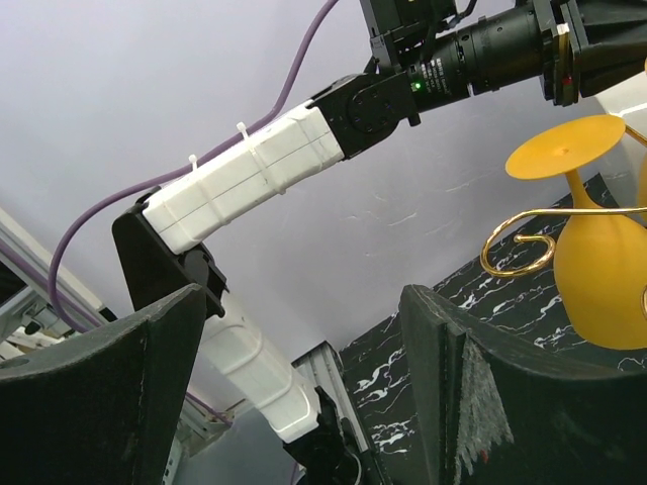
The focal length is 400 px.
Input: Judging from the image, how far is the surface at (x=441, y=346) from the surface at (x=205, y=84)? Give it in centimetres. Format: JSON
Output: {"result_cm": 63.5}
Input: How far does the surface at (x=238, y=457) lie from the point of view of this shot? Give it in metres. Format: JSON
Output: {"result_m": 0.714}
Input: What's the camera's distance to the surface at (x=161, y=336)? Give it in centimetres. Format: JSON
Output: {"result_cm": 10.3}
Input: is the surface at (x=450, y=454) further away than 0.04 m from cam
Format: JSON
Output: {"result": true}
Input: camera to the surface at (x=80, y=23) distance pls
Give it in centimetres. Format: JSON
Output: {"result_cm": 57.2}
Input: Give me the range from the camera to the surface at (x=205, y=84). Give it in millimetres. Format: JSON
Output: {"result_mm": 627}
